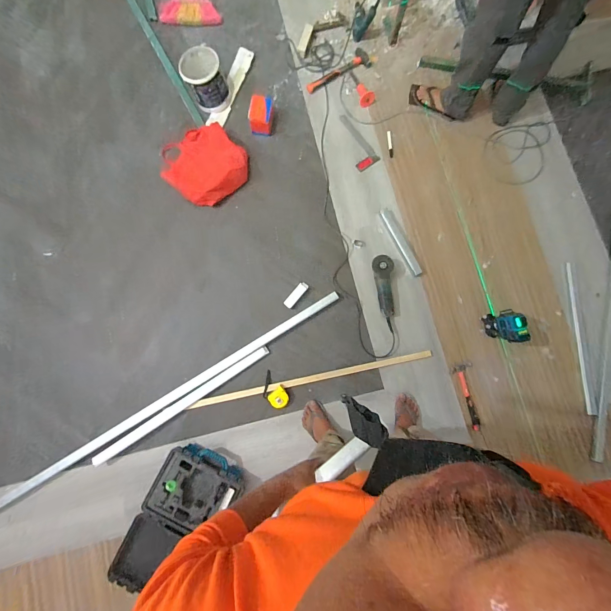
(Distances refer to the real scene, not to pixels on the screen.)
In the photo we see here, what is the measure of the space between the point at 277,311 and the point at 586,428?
1384 millimetres

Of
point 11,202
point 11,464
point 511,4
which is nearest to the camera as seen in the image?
point 511,4

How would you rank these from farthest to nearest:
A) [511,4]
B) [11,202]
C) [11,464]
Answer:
1. [11,202]
2. [11,464]
3. [511,4]

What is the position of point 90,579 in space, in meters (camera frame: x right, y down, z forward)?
(-0.871, 1.111, 1.290)

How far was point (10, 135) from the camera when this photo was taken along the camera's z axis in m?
1.482

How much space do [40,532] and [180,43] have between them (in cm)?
228.2

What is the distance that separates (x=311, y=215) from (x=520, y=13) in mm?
1007

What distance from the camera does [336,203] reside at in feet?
4.926

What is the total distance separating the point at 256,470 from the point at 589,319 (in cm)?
160.3

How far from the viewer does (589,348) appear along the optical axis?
1409 mm

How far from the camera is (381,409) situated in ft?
4.366

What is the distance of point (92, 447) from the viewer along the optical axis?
130.6 centimetres

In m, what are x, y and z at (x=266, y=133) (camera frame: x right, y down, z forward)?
(-0.185, -0.814, 1.503)

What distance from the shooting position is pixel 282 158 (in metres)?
1.534

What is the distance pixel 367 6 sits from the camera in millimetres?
1479

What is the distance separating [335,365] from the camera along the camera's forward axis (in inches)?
54.43

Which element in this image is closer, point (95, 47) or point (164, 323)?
point (164, 323)

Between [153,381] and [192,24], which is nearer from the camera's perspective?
[153,381]

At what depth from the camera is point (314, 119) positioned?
152.8 cm

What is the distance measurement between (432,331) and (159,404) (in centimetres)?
121.8

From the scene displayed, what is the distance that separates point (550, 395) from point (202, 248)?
5.383 ft

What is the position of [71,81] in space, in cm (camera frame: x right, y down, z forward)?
(-113.0, -108.2, 153.5)

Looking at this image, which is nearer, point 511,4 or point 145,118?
point 511,4
